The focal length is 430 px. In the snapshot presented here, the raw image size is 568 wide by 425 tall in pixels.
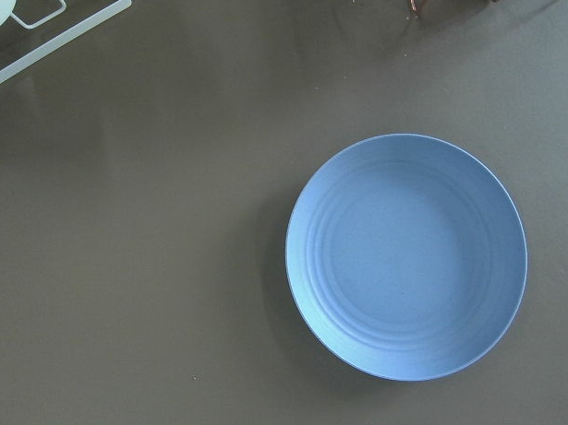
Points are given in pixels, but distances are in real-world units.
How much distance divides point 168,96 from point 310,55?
14.9 centimetres

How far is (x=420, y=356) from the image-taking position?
0.395m

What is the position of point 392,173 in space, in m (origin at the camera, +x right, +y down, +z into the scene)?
(0.106, -0.038, 0.419)

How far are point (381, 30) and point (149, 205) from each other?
0.295 meters

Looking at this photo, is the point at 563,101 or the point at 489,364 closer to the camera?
the point at 489,364

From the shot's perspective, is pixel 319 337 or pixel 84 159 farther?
pixel 84 159

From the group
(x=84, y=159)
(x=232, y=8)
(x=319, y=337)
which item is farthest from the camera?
(x=232, y=8)

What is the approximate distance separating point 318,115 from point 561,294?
30.0 centimetres

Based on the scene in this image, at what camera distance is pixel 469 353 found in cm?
38.9

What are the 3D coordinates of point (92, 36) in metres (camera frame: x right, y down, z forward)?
(-0.190, -0.175, 0.426)

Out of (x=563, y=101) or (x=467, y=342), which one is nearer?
(x=467, y=342)

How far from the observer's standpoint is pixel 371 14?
0.447m

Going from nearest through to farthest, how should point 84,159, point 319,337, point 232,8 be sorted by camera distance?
point 319,337, point 84,159, point 232,8

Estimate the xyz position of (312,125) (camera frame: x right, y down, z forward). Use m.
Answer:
(0.029, -0.087, 0.429)

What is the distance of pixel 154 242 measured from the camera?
405 millimetres

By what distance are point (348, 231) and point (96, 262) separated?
238 millimetres

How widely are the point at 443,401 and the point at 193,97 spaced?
37.9 cm

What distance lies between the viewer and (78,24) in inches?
16.41

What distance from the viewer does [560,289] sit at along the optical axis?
425 mm

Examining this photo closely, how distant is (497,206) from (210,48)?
0.321 metres

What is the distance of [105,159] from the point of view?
0.411 m

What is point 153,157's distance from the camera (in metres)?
0.415

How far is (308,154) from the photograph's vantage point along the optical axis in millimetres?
426
